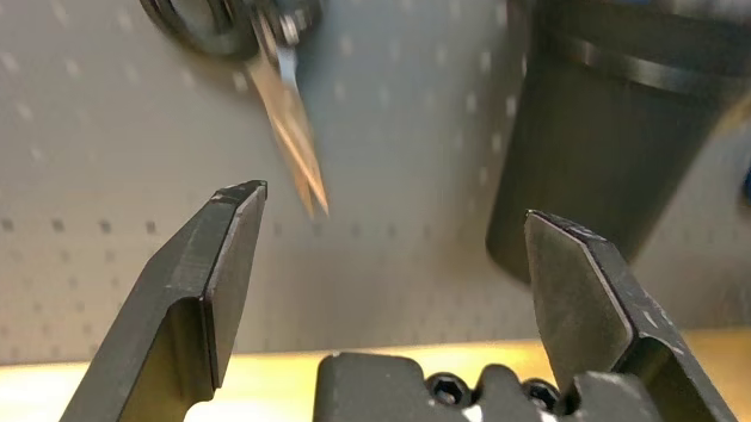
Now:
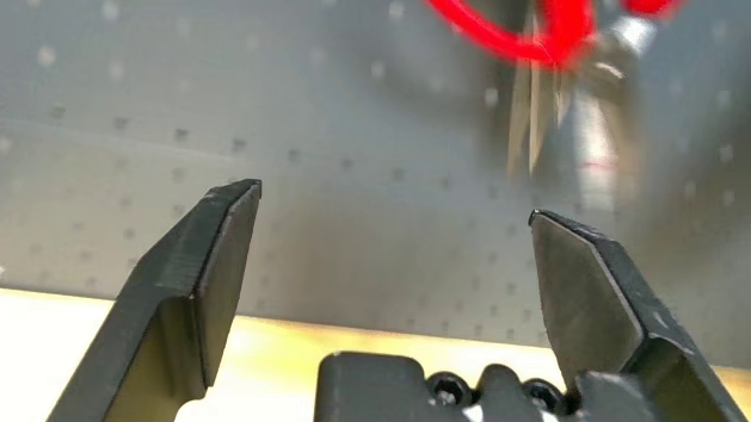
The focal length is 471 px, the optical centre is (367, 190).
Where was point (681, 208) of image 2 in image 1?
[480, 227]
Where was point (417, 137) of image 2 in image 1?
hidden
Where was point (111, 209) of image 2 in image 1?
[34, 292]
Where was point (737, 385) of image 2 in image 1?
hidden
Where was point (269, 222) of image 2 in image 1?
hidden
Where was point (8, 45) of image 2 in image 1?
out of view
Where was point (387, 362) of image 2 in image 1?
on the gripper
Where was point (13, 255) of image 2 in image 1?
out of view
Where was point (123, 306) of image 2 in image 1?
on the gripper
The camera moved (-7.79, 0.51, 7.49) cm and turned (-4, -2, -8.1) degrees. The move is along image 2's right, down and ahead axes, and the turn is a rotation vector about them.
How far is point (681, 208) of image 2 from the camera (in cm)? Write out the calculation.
Same point in image 1: (480, 227)
Lens distortion: small
Without the rotation = (480, 227) rotated by (4, 2, 8.1) degrees = (493, 211)
Parallax in x = 493 - 681 = -188 px
Pixels from centre = 493 - 367 = 126 px
Depth = (focal length · move right - pixels from centre · move ahead) / parallax = (471 · (-7.79) - 126 · 7.49) / (-188) = (-3669.09 - 943.74) / (-188) = -4612.83 / (-188) = 24.5 cm
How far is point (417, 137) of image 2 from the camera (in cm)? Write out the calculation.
Same point in image 1: hidden, so can't triangulate
Depth by eye ≈ 19.8 cm
